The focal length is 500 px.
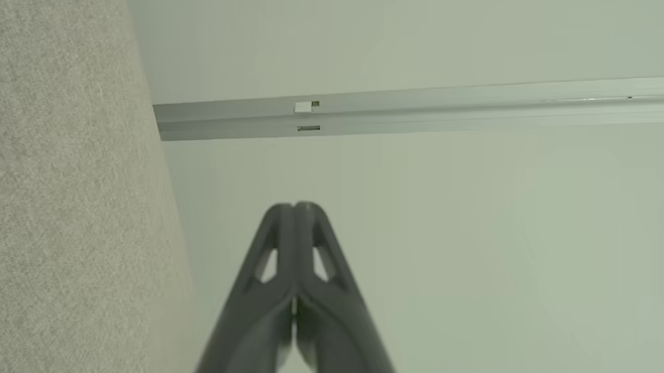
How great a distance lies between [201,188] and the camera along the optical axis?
80.6cm

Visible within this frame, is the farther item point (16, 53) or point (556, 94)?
point (556, 94)

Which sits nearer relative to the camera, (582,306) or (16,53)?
(16,53)

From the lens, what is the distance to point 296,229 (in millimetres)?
92

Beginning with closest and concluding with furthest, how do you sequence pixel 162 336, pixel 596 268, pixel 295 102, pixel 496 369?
pixel 162 336, pixel 295 102, pixel 596 268, pixel 496 369

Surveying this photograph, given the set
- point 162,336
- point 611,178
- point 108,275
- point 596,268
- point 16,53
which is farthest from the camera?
point 596,268

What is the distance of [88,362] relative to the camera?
263 mm

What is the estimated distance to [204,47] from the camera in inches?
26.82

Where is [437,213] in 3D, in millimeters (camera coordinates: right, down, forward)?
(172, 44, 829)

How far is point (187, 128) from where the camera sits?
745 mm

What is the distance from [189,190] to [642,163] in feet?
2.32

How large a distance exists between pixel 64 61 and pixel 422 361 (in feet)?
3.02

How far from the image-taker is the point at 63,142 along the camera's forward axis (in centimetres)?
24.5

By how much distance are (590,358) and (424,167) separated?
1.791 feet

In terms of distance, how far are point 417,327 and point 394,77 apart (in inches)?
19.49

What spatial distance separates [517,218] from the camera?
32.90 inches

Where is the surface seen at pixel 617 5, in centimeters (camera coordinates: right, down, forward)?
(36.7, -23.4, 66.7)

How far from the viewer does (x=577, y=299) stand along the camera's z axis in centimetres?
92.3

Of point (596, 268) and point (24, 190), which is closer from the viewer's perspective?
point (24, 190)

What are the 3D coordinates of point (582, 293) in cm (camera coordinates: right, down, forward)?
(44.5, 19.2, 91.6)

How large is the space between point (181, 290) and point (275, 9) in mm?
405

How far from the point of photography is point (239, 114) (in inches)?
28.86

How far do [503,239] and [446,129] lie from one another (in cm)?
23.2
